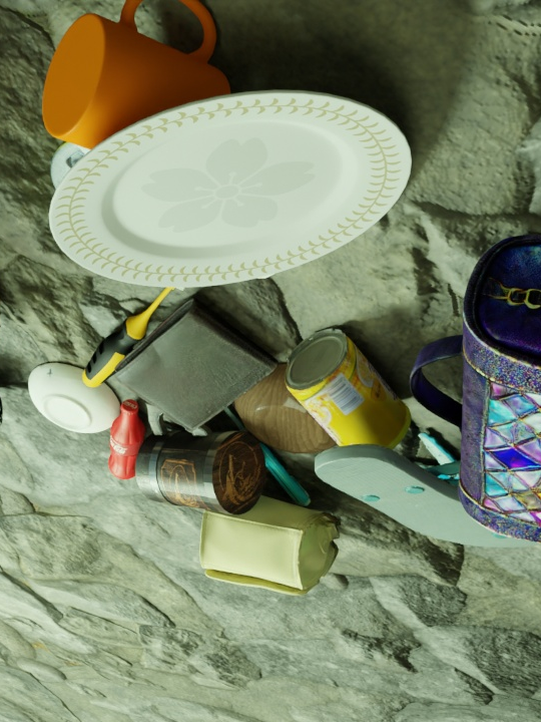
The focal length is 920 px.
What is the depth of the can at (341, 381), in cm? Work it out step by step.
Edges: (300, 342), (393, 448)
Real size parallel to the image plane ≈ 11.9 cm
Size in the image = √((393 - 300)² + (448 - 342)²) = 141 px
Distance from the camera = focal length × real size / size in the image = 920 × 11.9 / 141 = 77.6 cm
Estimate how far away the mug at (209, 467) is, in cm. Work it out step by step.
Edges: (134, 474), (266, 474)
Real size parallel to the image plane ≈ 13.1 cm
Size in the image = 266 - 134 = 132 px
Distance from the camera = focal length × real size / size in the image = 920 × 13.1 / 132 = 91.3 cm
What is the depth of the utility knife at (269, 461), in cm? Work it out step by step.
Edges: (227, 407), (307, 506)
Real size parallel to the image plane ≈ 12.9 cm
Size in the image = √((307 - 227)² + (506 - 407)²) = 127 px
Distance from the camera = focal length × real size / size in the image = 920 × 12.9 / 127 = 93.4 cm
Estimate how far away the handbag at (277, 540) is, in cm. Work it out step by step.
Edges: (200, 529), (336, 557)
Real size parallel to the image plane ≈ 14.1 cm
Size in the image = √((336 - 200)² + (557 - 529)²) = 139 px
Distance from the camera = focal length × real size / size in the image = 920 × 14.1 / 139 = 93.3 cm
